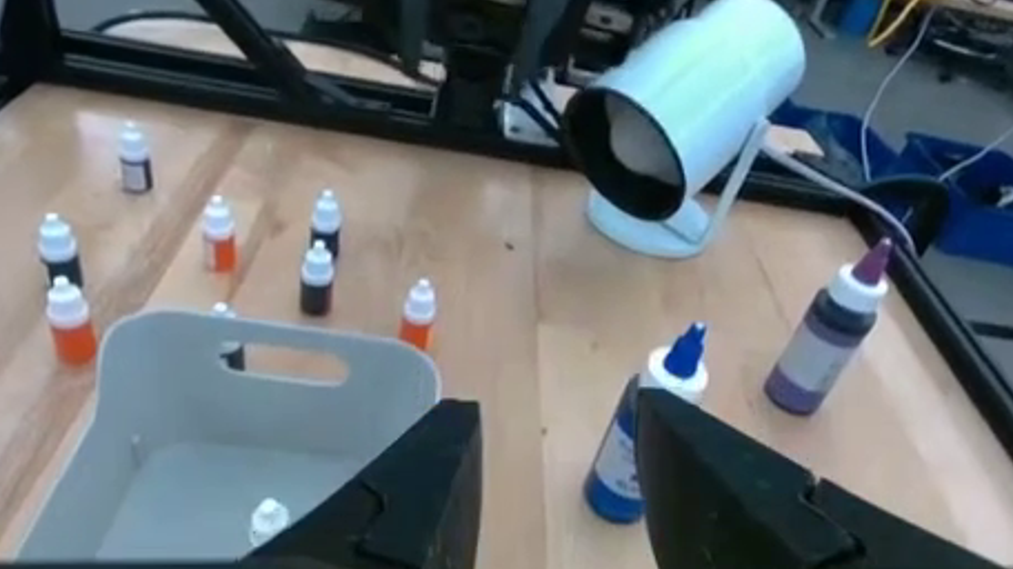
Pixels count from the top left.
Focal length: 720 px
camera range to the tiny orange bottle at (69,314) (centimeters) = 35.6
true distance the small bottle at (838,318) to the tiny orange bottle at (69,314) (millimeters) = 402
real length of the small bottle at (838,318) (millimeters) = 115
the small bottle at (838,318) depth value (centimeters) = 39.4
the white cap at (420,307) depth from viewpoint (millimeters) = 407
